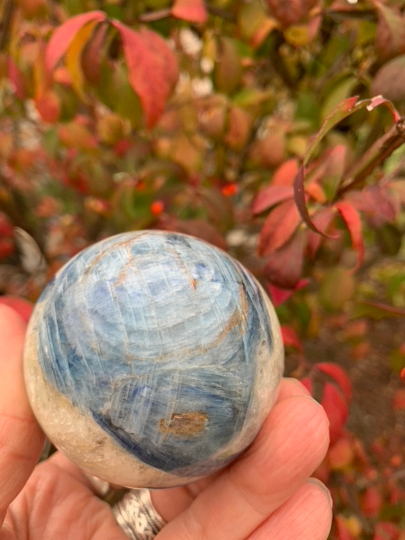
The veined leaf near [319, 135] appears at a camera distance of 7 in.
